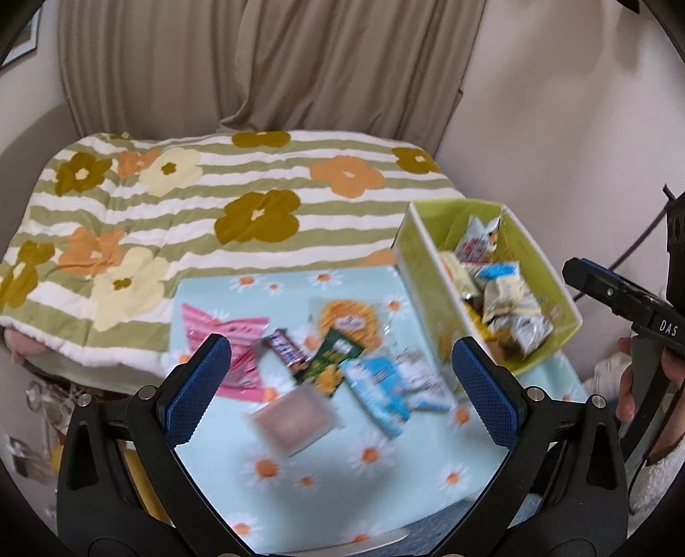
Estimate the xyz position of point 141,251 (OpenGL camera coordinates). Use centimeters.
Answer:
(-57.9, 2.9, -59.0)

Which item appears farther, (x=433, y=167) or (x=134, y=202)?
(x=433, y=167)

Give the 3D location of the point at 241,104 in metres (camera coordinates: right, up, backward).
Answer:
(-0.504, 0.775, -1.061)

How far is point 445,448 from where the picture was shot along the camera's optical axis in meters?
0.286

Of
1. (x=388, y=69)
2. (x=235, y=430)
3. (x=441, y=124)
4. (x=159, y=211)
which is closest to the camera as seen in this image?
(x=235, y=430)

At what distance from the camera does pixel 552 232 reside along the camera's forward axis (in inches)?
30.60

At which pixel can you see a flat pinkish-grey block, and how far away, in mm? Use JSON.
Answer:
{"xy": [296, 422], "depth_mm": 262}

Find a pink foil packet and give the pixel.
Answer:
(223, 330)

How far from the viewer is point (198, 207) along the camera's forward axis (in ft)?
2.463

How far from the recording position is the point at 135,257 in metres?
0.571

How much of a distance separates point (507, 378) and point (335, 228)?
750 mm

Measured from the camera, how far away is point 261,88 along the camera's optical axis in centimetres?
105.0

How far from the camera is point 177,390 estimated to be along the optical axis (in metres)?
0.066

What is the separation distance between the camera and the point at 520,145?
0.868 metres

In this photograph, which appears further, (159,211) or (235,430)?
(159,211)

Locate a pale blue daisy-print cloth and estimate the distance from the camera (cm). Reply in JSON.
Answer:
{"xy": [300, 471], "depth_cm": 24.7}

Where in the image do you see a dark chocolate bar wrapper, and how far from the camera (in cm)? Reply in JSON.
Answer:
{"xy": [286, 348], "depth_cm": 33.7}

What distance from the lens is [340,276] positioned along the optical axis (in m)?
0.469

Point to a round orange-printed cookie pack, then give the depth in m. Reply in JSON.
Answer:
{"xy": [349, 321], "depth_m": 0.371}

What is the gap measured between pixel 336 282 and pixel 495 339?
31.0 centimetres

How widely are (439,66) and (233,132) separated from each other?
115.4 centimetres

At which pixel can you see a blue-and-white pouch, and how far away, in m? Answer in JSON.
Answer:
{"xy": [381, 392], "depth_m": 0.283}

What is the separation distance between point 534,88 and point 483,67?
355 millimetres
